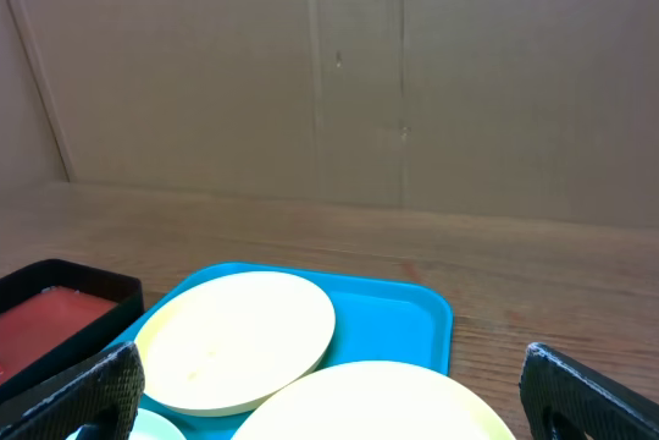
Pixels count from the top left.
[request] sideways offset the reddish stain at (408, 267) vs gripper
[reply] 9 cm right
[request] How far ahead, along the approach direction, is the reddish stain at (408, 267) from the gripper fingers?
[reply] 34 cm
